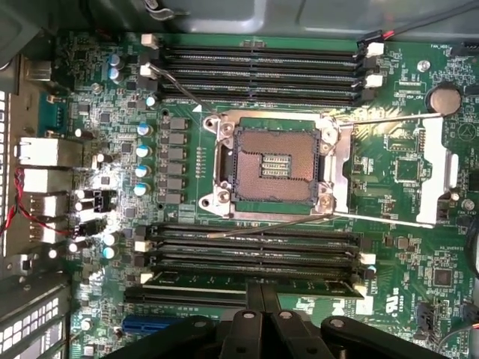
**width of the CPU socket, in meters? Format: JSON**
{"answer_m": 0.061}

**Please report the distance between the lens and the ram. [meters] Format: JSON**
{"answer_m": 0.191}

